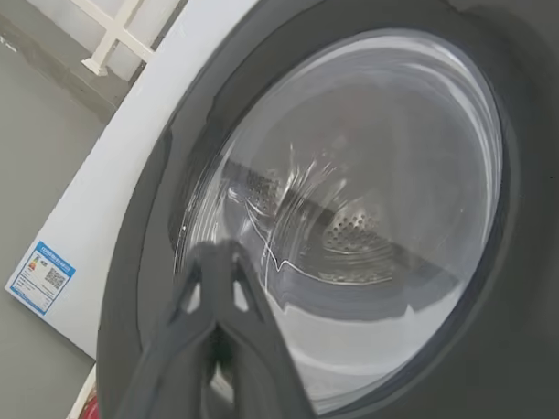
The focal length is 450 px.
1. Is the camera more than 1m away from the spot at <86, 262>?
Nope
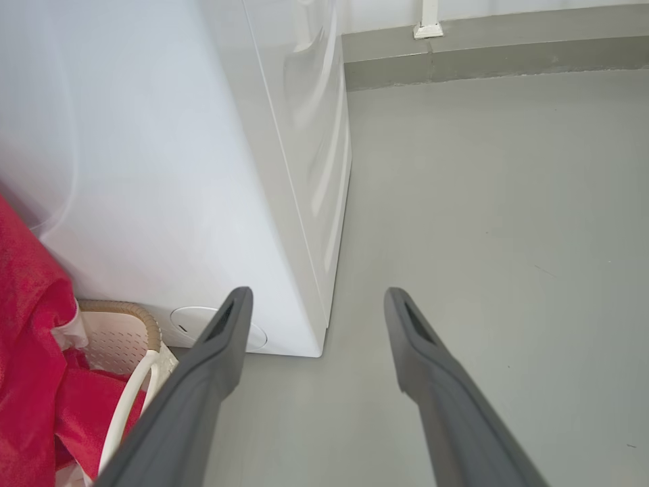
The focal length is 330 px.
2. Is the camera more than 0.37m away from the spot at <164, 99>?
Nope
